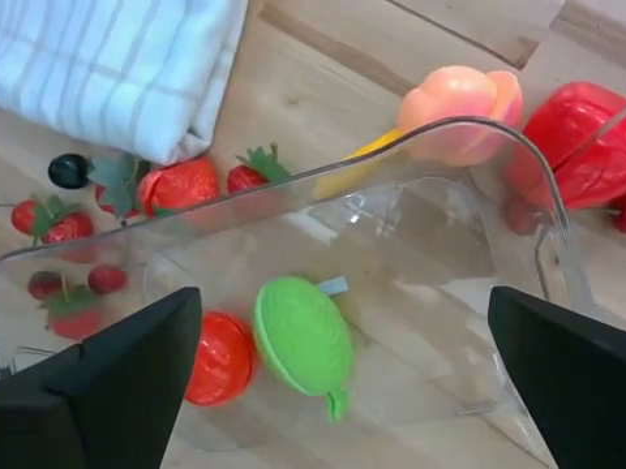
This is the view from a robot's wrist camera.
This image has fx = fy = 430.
Select the object closer to the gripper's fingertips: the small strawberry at (46, 280) or the red round fruit at (224, 357).
Answer: the red round fruit
Getting the red pepper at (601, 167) to the green fruit at (300, 327) means moving it which way on screen, right or left?
Answer: left
If the small strawberry at (46, 280) is the reference, is the red pepper closer to the camera or farther away?
Answer: closer
Moving the red round fruit at (224, 357) toward the red pepper: up or down, as seen in the picture?
Answer: up
Suppose the gripper extends 4.7cm forward. Do the fingertips end up short of the point level with the green fruit at (300, 327)? Yes or no?
Answer: yes
For the red pepper to reach the green fruit at (300, 327), which vertical direction in the image does it need to move?
Answer: down
